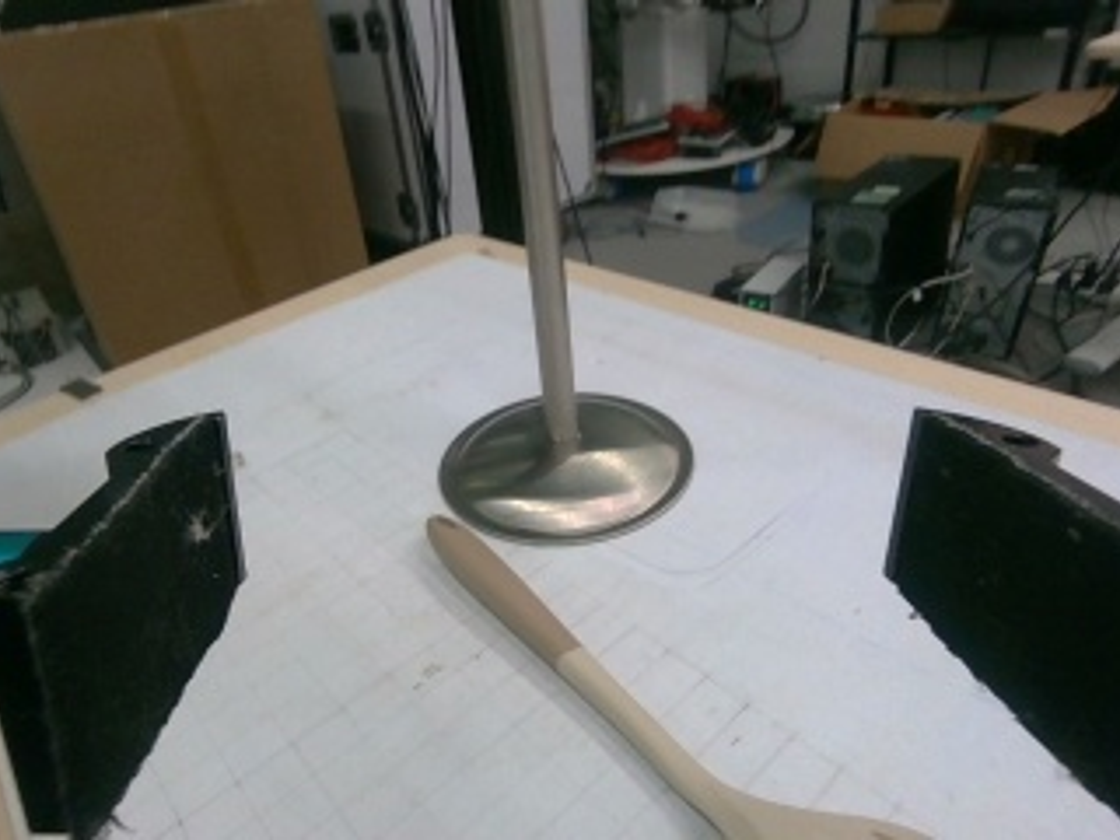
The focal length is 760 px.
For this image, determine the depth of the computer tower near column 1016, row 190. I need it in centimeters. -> ~156.5 cm.
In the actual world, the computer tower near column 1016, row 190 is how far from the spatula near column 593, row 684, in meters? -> ~1.747 m.
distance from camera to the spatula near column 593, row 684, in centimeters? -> ~30.6 cm.
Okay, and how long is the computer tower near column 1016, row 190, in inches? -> ~16.4 in.
